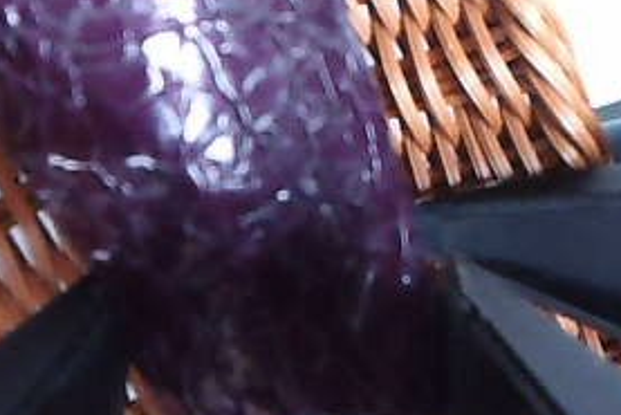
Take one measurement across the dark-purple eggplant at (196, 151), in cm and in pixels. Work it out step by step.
Actual size ≈ 4.0 cm
Edges: (54, 221), (370, 67)
Apparent size = √((370 - 54)² + (221 - 67)²) = 352 px
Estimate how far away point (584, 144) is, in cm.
18.0
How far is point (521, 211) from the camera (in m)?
0.169
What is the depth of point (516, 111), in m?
0.181
